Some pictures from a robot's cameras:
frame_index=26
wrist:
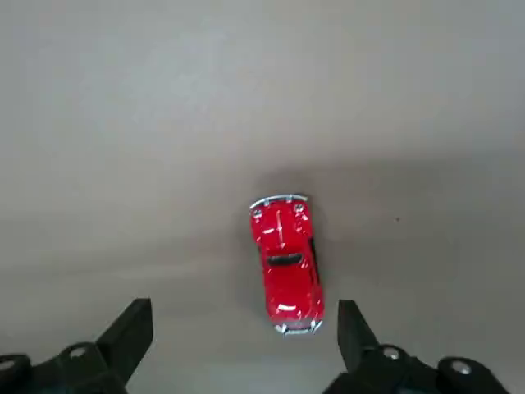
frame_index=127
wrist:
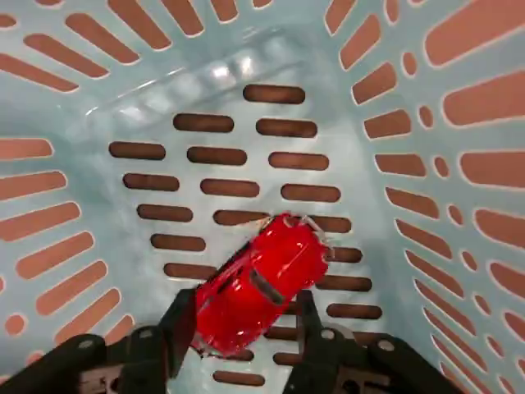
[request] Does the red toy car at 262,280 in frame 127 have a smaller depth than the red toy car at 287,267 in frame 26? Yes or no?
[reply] yes
